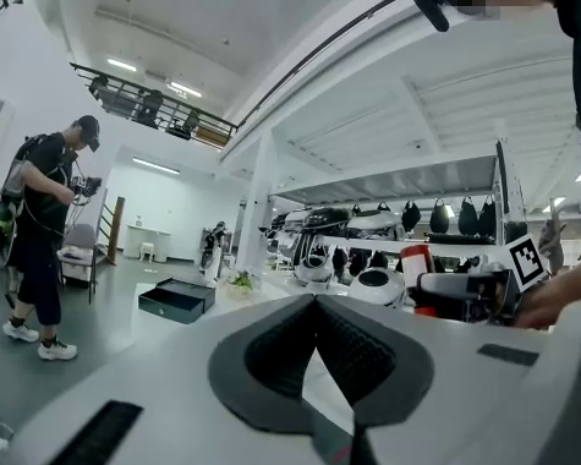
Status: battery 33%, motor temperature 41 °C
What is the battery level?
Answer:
The battery level is 33%.
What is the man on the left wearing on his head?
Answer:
A dark cap
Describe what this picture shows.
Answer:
A dark gripper is over a pale tabletop in a bright, white workshop-like room, with shelves of equipment on the right and a man in dark clothes holding a device on the left.
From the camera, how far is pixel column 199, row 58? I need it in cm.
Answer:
380.1 cm
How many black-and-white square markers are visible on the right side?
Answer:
One
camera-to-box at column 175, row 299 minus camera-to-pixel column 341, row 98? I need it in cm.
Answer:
-55.5 cm
